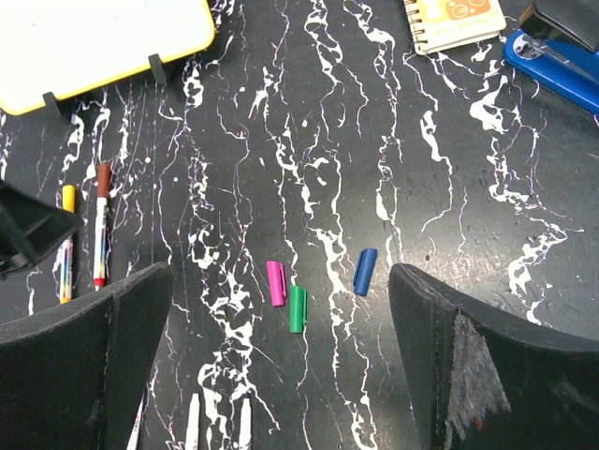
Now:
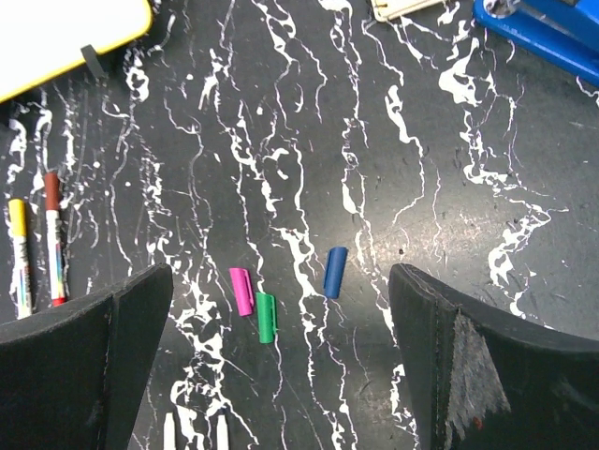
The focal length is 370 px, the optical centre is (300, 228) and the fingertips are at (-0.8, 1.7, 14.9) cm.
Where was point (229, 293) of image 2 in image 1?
[263, 285]
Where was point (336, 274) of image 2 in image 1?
[366, 274]
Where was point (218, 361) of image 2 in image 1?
[247, 348]
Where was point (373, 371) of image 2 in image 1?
[395, 366]
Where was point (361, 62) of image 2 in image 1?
[400, 88]
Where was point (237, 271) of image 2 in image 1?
[273, 264]
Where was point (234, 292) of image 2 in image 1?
[268, 284]
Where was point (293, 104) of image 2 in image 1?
[336, 120]
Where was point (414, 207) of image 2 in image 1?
[441, 218]
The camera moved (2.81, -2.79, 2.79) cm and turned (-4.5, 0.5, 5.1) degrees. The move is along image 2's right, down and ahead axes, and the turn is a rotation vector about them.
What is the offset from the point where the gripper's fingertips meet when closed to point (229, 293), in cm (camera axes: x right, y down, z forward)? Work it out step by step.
Match in image 1: (263, 285)
Lens distortion: small
Corrected for the turn = (263, 285) rotated by (4.5, -0.5, -5.1) degrees = (264, 259)
Parallax in x = 264 - 229 = 35 px
Pixels from centre = 264 - 300 = -36 px
Depth = (focal length · move right - pixels from centre · move ahead) / parallax = (370 · 2.81 - (-36) · 2.79) / 35 = (1039.7 - (-100.44)) / 35 = 1140.14 / 35 = 32.6 cm
Right of the camera = (x - centre x) · depth / focal length = (229 - 300) · 32.6 / 370 = -6.3 cm
Down from the camera = (y - centre y) · depth / focal length = (293 - 228) · 32.6 / 370 = 5.7 cm
From the fingertips = (right, down, depth) - fingertips = (-6.3, 5.7, 32.6) - (-0.8, 1.7, 14.9) = (-5.5, 4.0, 17.7) cm
If I closed now, would that point be between the fingertips? no
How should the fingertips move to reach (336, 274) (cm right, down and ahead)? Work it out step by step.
Match in image 1: (366, 274)
Lens distortion: small
Corrected for the turn = (366, 274) rotated by (4.5, -0.5, -5.1) degrees = (365, 239)
Parallax in y = 239 - 274 = -35 px
Pixels from centre = 239 - 228 = 11 px
Depth = (focal length · move down - pixels from centre · move ahead) / parallax = (370 · (-2.79) - 11 · 2.79) / (-35) = (-1032.3 - 30.69) / (-35) = -1062.99 / (-35) = 30.4 cm
Right of the camera = (x - centre x) · depth / focal length = (336 - 300) · 30.4 / 370 = 3.0 cm
Down from the camera = (y - centre y) · depth / focal length = (274 - 228) · 30.4 / 370 = 3.8 cm
From the fingertips = (right, down, depth) - fingertips = (3.0, 3.8, 30.4) - (-0.8, 1.7, 14.9) = (3.8, 2.1, 15.5) cm
If I closed now, would that point be between the fingertips? no
